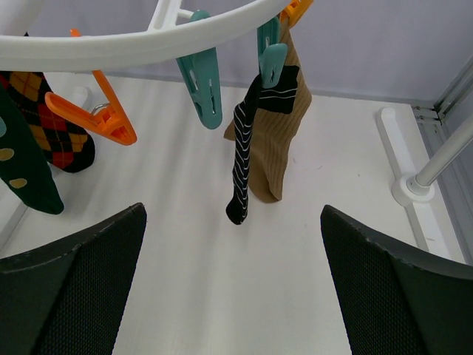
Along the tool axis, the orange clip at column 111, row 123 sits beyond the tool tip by five centimetres.
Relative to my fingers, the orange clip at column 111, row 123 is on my left.
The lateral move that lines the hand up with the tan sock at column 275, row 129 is four centimetres to the right.
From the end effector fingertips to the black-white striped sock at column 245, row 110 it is nine centimetres.
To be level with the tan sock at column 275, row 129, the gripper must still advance fifteen centimetres.
